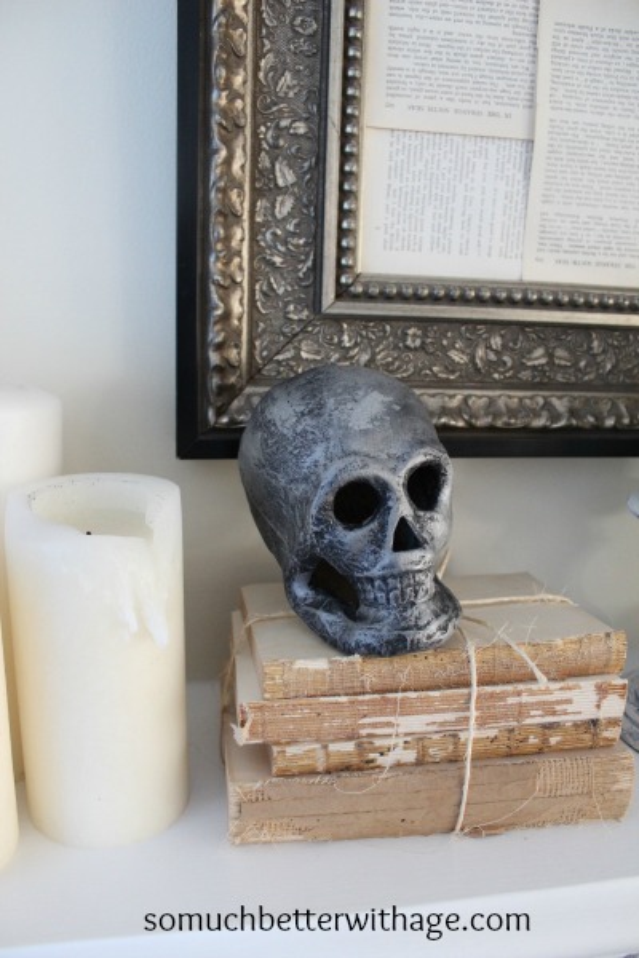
length estimate for the skull seen at (355, 506): 14.0cm
the skull seen at (355, 506) grip opening: 9.4cm
distance between the book seen at (422, 795) and the skull seen at (355, 506): 14.5cm
length of the distressed book spine seen at (425, 711): 18.4cm
the book seen at (422, 795) measured length: 19.2cm
